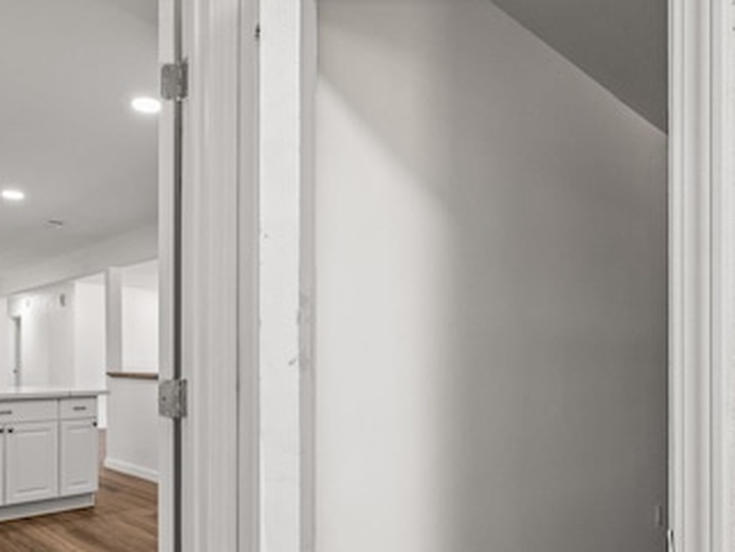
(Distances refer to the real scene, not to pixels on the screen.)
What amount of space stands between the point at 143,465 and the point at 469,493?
14.9ft

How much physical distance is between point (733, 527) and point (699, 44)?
1.78ft

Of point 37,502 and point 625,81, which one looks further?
point 37,502

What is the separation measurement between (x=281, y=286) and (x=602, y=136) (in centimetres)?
224

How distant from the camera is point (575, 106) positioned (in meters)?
2.27

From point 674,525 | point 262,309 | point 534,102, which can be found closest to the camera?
point 262,309

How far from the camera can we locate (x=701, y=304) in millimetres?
696

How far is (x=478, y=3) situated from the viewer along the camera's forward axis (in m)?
1.81

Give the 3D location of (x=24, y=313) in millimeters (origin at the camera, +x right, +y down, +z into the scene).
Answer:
(-5816, 657, 8962)

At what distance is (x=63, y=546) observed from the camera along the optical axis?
10.4 ft

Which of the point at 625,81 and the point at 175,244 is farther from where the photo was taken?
the point at 625,81

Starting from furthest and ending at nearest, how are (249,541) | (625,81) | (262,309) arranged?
1. (625,81)
2. (249,541)
3. (262,309)

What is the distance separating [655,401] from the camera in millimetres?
2685

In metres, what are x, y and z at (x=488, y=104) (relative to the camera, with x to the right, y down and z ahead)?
(0.33, -0.48, 1.81)

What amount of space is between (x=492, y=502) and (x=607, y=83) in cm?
170

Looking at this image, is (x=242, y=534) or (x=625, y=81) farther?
(x=625, y=81)

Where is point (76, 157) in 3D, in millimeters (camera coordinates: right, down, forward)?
(-1887, -741, 3596)

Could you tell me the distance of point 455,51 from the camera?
1.72m

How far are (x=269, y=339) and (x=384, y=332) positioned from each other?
3.07 ft

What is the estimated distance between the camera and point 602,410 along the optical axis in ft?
7.32

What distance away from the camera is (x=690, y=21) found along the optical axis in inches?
29.7

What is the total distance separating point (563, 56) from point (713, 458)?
183cm

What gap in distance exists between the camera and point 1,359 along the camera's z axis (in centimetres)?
835
